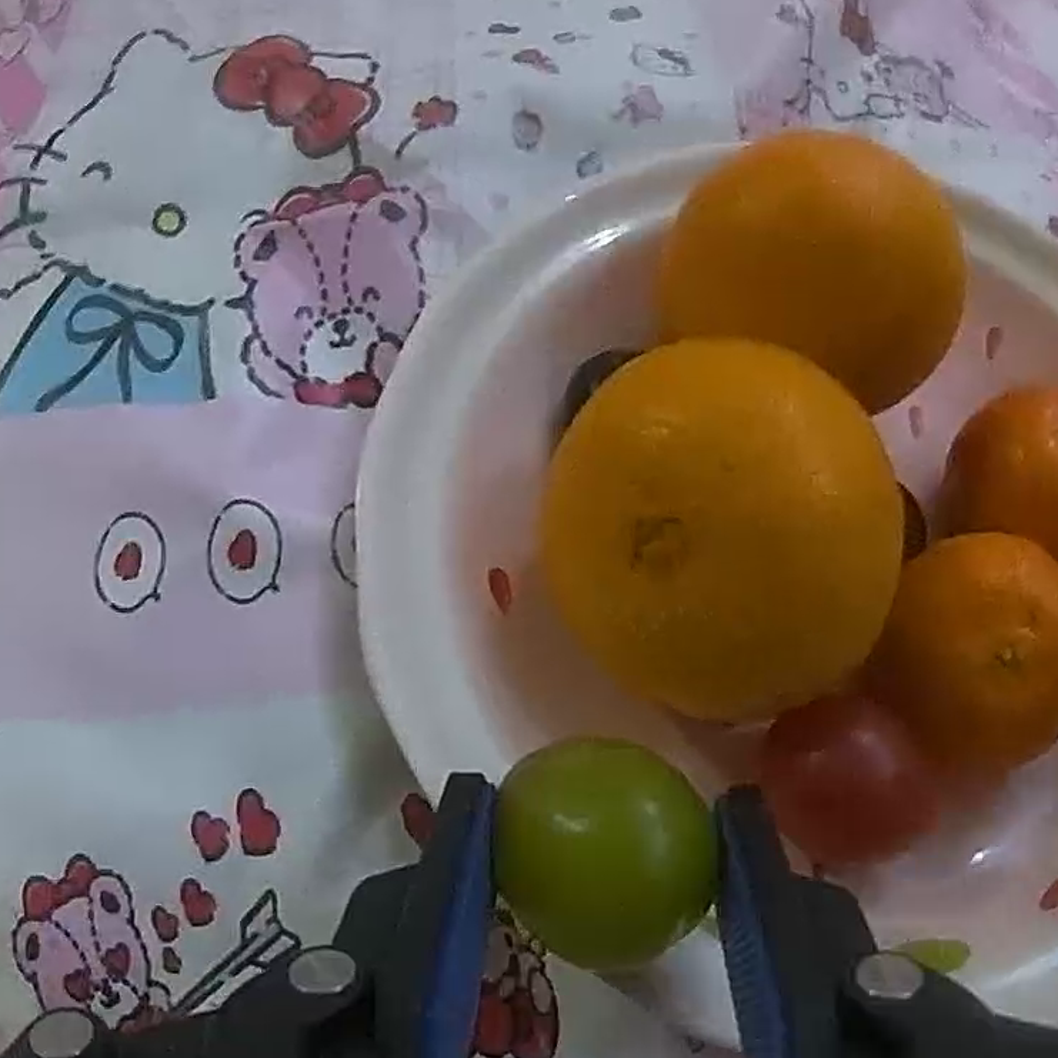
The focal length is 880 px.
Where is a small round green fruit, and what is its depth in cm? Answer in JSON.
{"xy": [601, 851], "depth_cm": 10.5}
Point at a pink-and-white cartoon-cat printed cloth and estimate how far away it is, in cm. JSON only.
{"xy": [94, 99], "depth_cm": 18.1}
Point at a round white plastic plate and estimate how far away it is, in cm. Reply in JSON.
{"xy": [454, 587], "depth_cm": 15.3}
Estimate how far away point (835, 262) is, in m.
0.14
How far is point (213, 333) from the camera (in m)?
0.17
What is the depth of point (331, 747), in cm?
14.6
